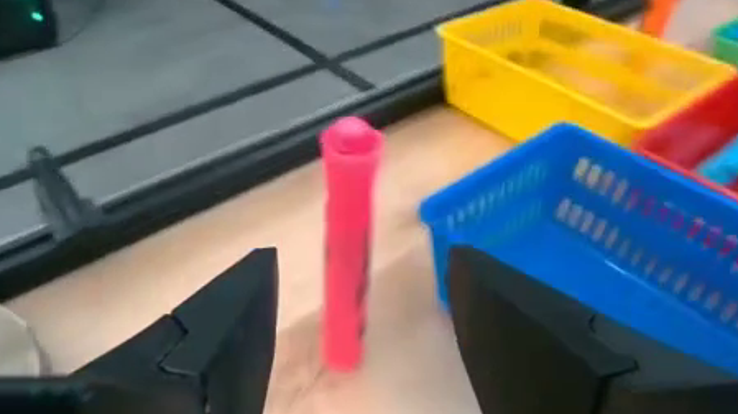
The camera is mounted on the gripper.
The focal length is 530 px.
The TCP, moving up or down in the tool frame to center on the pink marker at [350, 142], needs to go 12 millimetres up.
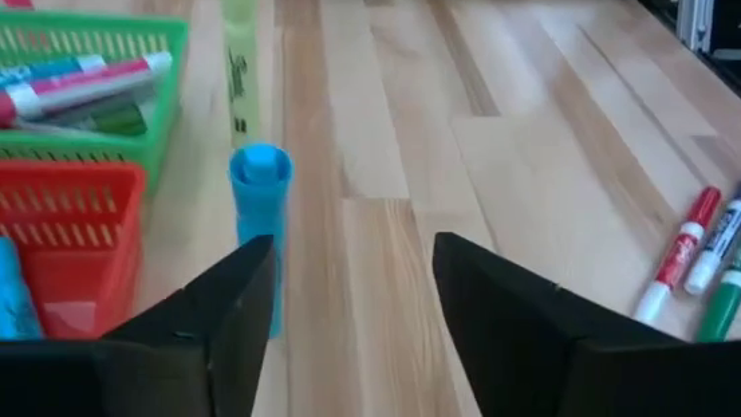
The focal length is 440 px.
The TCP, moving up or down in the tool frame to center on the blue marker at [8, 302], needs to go 60 millimetres down.
